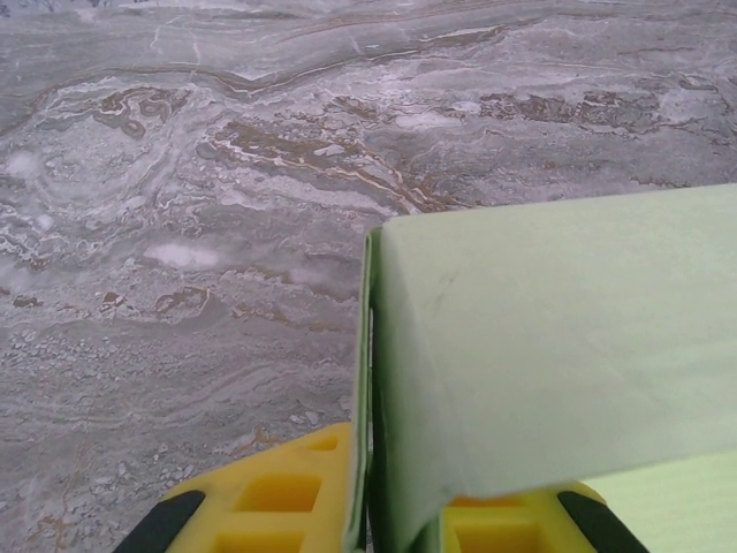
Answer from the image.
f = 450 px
The surface at x=115, y=233 and the surface at x=215, y=266 are 2.1 inches apart.
The photo places the surface at x=446, y=98 at a depth of 11.1 inches.
The distance of the surface at x=46, y=204 from the surface at x=251, y=393 is about 5.8 inches.
The photo places the surface at x=215, y=266 at a depth of 7.9 inches.
